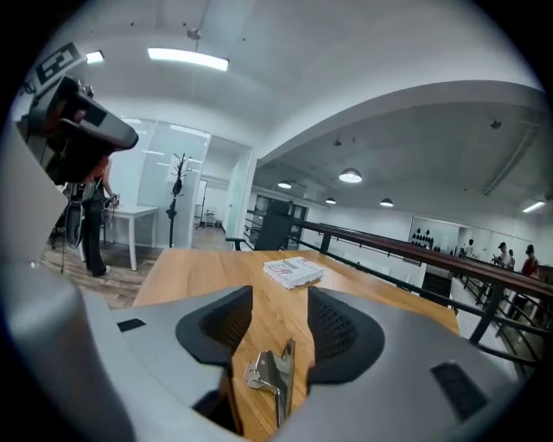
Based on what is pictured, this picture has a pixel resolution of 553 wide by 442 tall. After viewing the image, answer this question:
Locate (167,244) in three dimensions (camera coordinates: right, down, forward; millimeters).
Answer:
(-2544, 467, 2419)

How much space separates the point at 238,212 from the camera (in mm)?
3184

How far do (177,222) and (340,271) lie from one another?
3.171m

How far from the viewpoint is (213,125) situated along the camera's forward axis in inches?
97.69

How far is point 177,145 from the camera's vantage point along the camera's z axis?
7.188ft

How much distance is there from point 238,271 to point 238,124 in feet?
11.606

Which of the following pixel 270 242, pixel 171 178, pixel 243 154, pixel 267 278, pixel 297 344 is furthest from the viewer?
pixel 243 154

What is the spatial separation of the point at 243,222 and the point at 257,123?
262.3 cm

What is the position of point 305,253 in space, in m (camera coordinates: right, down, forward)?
(0.202, 0.234, 1.027)

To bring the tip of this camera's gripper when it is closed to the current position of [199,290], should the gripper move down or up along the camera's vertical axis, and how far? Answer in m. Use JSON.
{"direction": "down", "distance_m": 0.155}

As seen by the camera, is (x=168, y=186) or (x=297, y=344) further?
(x=168, y=186)

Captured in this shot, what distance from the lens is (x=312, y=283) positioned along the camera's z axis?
540mm

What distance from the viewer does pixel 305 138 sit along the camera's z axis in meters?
1.856

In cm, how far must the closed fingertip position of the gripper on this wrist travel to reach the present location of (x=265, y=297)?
35.1

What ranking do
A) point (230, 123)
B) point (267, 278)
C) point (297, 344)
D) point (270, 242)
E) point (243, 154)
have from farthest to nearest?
1. point (243, 154)
2. point (230, 123)
3. point (270, 242)
4. point (267, 278)
5. point (297, 344)

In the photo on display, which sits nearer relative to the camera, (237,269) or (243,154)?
(237,269)

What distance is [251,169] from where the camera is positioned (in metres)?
3.087

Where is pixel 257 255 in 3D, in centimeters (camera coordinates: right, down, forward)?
(-13.4, 19.3, 77.6)

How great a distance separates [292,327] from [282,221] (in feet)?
3.984

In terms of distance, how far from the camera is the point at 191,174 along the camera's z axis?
247.1 cm

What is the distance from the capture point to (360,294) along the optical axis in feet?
1.560

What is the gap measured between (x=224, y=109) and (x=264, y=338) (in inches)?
159.94

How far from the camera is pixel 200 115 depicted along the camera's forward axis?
7.441 feet

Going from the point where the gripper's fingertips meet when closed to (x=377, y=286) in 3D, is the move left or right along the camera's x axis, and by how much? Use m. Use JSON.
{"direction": "right", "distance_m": 0.516}

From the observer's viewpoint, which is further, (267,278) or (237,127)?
(237,127)

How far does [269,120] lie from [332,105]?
2.418m

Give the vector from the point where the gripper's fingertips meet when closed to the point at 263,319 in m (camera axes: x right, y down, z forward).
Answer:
(-0.037, 0.196, 0.191)
